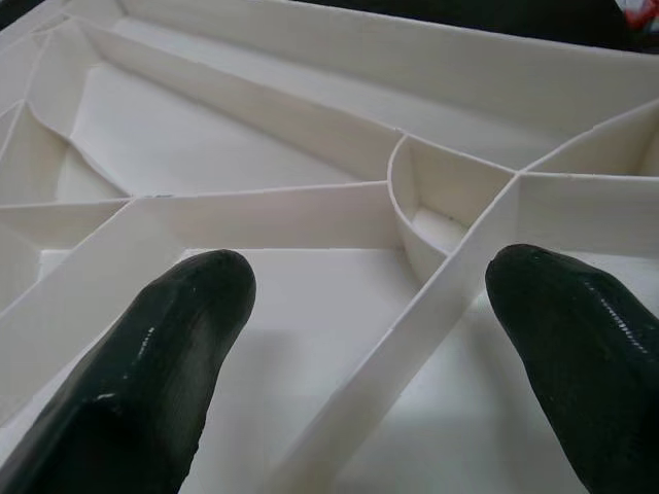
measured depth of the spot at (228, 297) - 0.083 m.
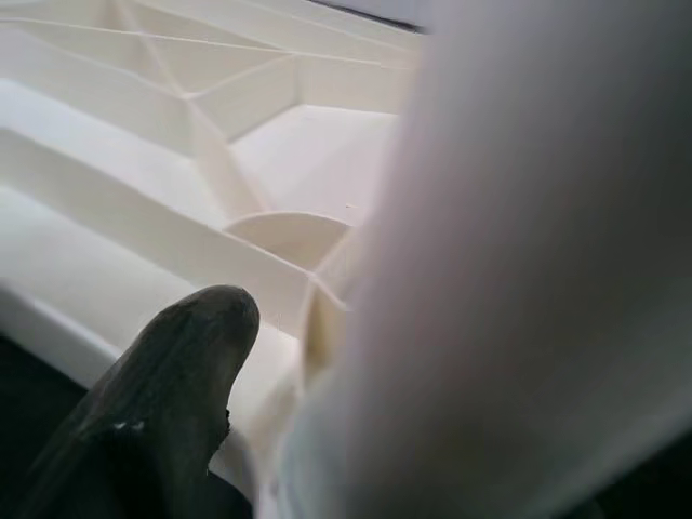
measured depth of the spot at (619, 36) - 0.097 m.
